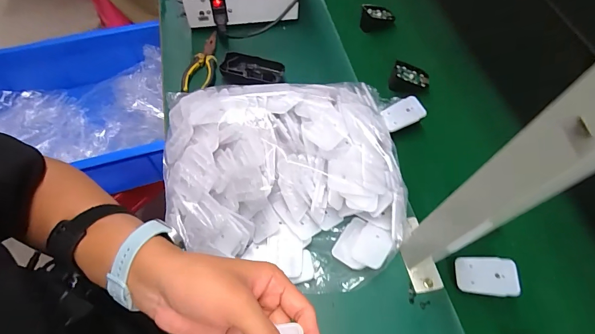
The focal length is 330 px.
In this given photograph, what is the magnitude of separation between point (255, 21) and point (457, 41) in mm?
1621

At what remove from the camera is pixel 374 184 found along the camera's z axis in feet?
1.439

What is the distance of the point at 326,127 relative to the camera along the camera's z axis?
460 mm

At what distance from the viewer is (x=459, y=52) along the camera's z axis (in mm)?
1868

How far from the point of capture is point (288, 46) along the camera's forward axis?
27.68 inches

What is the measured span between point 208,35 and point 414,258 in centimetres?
54.7

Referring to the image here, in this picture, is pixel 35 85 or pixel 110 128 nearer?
pixel 110 128

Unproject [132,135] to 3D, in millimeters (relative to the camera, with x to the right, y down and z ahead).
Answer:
(-376, -71, 750)

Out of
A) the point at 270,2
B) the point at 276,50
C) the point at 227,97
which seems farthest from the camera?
the point at 276,50

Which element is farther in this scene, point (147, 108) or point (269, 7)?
point (147, 108)

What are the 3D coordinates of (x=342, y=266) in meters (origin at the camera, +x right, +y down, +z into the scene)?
(0.060, 0.133, 0.442)

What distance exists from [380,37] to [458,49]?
44.2 centimetres

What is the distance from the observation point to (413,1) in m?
1.867

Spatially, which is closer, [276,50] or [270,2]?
[270,2]

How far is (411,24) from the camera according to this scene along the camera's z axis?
196.7cm

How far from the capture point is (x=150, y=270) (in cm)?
25.8

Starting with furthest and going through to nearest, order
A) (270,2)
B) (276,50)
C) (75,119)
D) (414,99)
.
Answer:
1. (75,119)
2. (276,50)
3. (270,2)
4. (414,99)

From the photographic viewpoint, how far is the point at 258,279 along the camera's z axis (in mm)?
260

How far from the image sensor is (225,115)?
1.536ft

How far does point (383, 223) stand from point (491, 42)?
6.217ft

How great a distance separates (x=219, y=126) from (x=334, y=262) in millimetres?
246

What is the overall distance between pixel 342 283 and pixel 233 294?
236 millimetres

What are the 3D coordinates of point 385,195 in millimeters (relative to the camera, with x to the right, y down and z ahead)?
(116, 38, 442)
